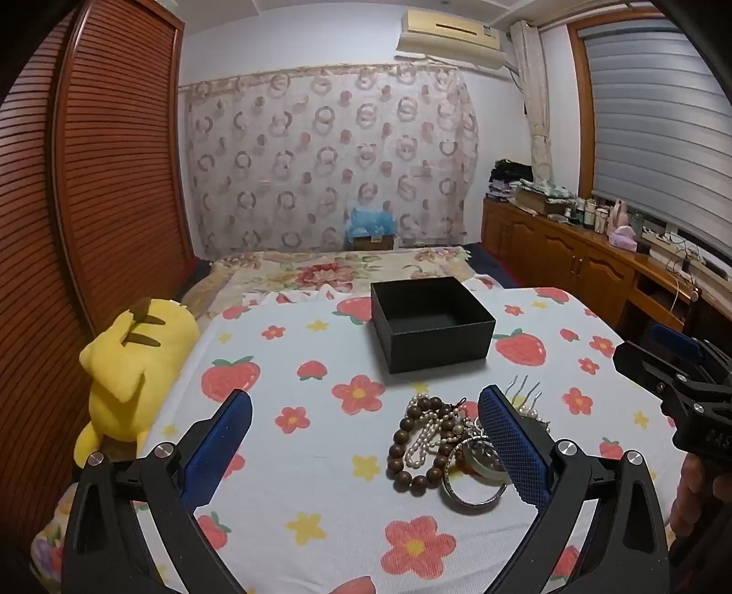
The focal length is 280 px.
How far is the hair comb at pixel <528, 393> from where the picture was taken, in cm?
~27.5cm
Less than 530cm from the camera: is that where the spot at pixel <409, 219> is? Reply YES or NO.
YES
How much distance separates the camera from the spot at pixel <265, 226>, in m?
~2.072m
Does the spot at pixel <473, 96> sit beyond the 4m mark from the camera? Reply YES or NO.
NO
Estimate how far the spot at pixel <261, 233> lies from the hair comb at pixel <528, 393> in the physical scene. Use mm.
~2208mm
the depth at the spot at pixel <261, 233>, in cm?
~209.2cm
